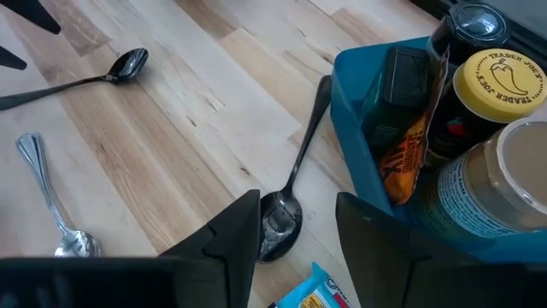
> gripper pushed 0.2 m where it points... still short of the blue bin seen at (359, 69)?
no
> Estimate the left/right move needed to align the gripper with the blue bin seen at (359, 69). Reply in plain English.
Roughly 0.066 m right for the blue bin seen at (359, 69).
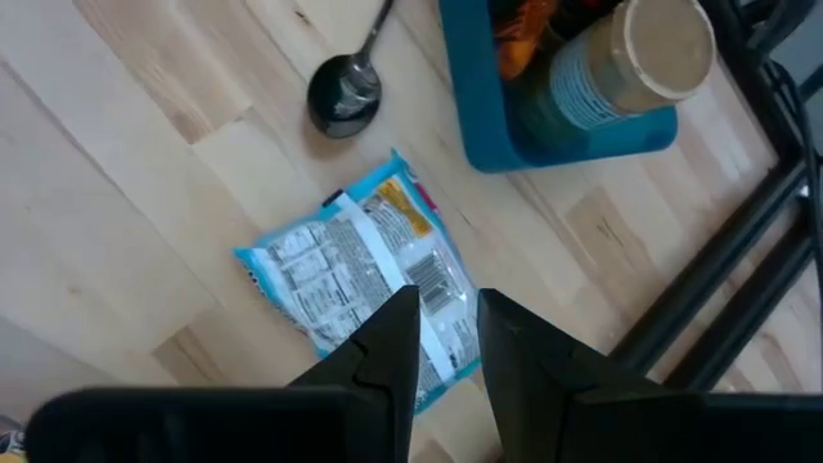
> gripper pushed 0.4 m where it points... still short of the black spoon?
no
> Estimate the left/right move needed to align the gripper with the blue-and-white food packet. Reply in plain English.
Roughly 0.039 m left for the blue-and-white food packet.
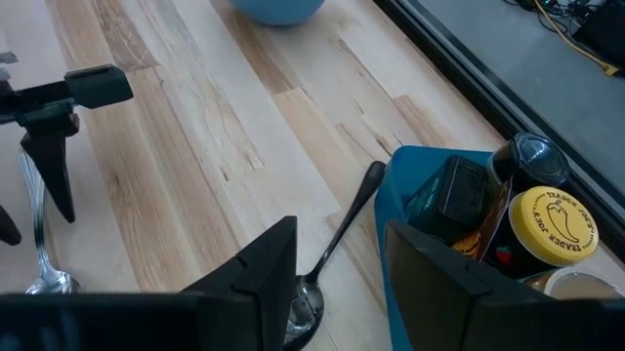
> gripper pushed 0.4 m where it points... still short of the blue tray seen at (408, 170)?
no
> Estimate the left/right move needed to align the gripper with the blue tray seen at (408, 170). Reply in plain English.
Roughly 0.071 m right for the blue tray seen at (408, 170).
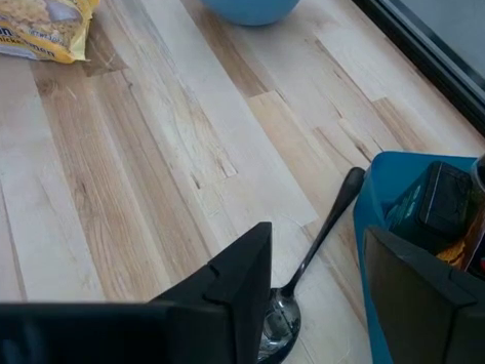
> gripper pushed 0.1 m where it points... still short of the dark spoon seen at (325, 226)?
yes
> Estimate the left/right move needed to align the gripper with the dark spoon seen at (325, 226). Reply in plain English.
Roughly 0.022 m right for the dark spoon seen at (325, 226).
